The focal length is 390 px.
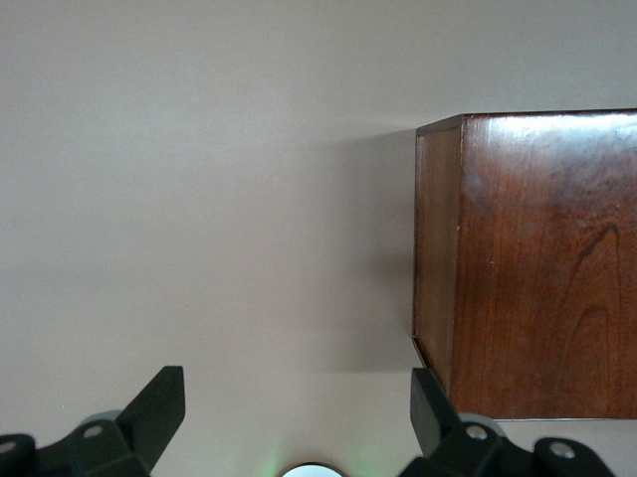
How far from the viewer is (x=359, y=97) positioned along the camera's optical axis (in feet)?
1.884

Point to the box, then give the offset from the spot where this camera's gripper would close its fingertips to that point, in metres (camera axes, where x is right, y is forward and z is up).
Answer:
(537, 262), offset (0.238, 0.239, 0.041)

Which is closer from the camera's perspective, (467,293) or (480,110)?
(467,293)

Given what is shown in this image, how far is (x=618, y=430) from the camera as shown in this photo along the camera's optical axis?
0.677 m

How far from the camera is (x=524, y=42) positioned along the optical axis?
1.811ft

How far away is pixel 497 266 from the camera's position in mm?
405

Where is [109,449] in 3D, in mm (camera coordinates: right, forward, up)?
(-54, 97, -53)

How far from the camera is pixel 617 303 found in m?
0.411

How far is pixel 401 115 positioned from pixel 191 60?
1.061 feet

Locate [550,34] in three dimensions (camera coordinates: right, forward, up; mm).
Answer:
(329, 549, 300)

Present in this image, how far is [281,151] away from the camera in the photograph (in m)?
0.594

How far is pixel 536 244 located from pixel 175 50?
0.552 m

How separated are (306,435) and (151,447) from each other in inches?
25.26

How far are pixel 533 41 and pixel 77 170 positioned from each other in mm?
719

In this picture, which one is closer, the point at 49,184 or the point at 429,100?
the point at 429,100

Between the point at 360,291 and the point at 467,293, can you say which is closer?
the point at 467,293

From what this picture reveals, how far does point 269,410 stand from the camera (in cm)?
69.0

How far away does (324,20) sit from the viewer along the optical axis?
553mm
